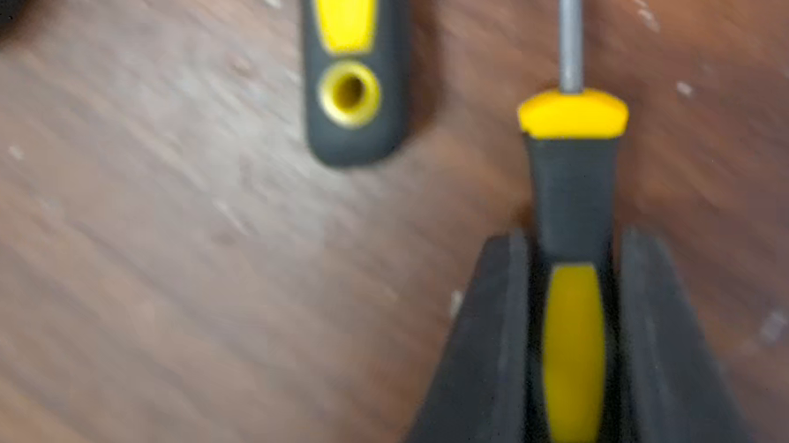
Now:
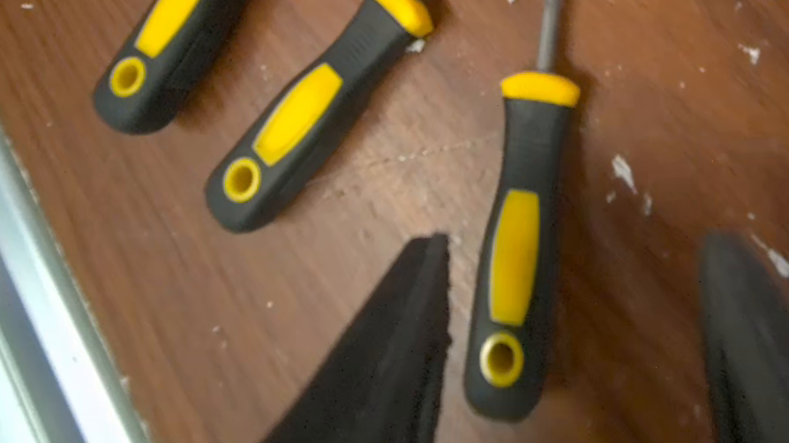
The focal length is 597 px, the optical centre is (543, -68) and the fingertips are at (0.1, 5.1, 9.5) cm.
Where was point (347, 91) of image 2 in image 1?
out of view
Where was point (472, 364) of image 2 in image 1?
[313, 109]
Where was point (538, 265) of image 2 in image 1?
out of view
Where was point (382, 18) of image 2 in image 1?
out of view
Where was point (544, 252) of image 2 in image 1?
out of view
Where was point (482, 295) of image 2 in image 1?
[309, 25]
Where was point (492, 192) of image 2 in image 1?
out of view
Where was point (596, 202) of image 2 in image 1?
out of view
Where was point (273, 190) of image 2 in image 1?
out of view
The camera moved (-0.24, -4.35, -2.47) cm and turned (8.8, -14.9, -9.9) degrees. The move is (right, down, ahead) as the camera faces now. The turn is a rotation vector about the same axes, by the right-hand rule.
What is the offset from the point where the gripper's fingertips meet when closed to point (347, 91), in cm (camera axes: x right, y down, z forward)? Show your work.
In image 1: out of view, so can't triangulate
Depth by eye ≈ 13.6 cm
Right of the camera ≈ -4.5 cm
Down from the camera ≈ 3.4 cm
Offset = (right, down, depth) - fingertips = (-4.5, 3.4, 13.6) - (0.1, 5.1, 9.5) = (-4.6, -1.7, 4.1) cm
Between the fingers? no
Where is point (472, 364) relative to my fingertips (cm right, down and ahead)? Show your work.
In image 1: (313, 109)
Lens distortion: small, but non-square pixels can throw off triangulation
Depth by eye ≈ 11.4 cm
Right of the camera ≈ -1.4 cm
Down from the camera ≈ 7.7 cm
Offset = (right, down, depth) - fingertips = (-1.4, 7.7, 11.4) - (0.1, 5.1, 9.5) = (-1.5, 2.6, 1.9) cm
Between the fingers? no
